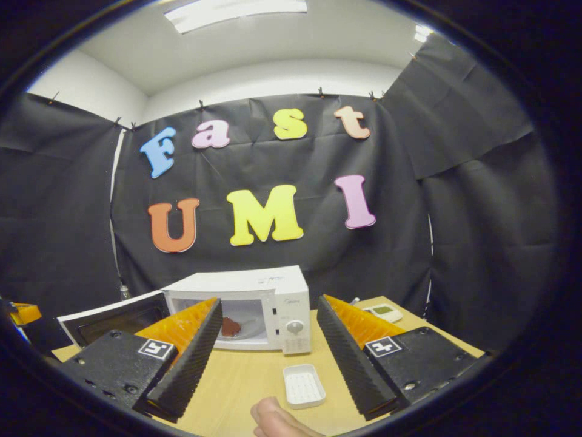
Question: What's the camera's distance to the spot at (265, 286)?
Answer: The spot at (265, 286) has a depth from the camera of 47.7cm.

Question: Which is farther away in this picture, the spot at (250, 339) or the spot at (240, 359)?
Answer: Of the spot at (250, 339) and the spot at (240, 359), the camera is farther from the spot at (250, 339).

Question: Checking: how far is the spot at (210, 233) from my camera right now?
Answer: The depth of the spot at (210, 233) is 89.7cm.

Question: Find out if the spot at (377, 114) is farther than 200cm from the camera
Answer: no

